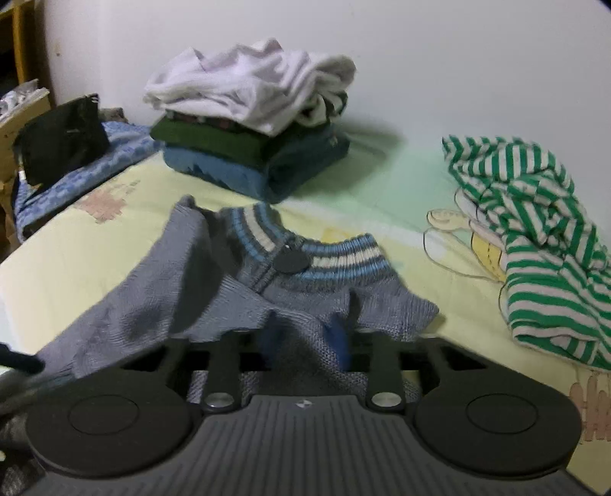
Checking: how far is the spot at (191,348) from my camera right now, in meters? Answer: Looks like 0.081 m.
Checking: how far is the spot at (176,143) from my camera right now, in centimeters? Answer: I'd say 32.4 cm.
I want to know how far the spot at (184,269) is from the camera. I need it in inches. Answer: The depth is 6.8 in.
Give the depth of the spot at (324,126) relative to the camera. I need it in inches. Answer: Approximately 13.5 in.
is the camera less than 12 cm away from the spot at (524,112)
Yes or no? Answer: no
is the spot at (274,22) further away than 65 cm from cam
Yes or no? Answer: no
